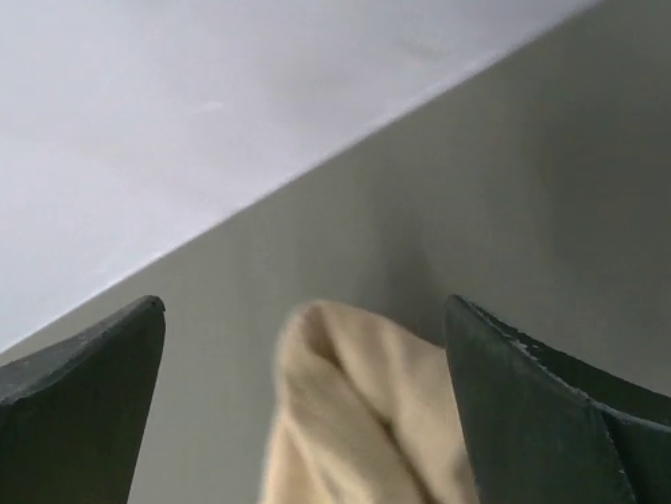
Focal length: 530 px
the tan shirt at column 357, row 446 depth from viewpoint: 16.9 centimetres.
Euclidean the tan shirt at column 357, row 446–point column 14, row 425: 11.6 centimetres.
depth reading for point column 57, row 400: 8.5 centimetres.
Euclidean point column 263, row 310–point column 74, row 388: 15.3 centimetres.
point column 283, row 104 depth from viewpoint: 18.3 centimetres.
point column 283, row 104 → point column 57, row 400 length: 12.7 centimetres.
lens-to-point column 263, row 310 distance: 24.3 centimetres.
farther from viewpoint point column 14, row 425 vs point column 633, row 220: Point column 633, row 220.
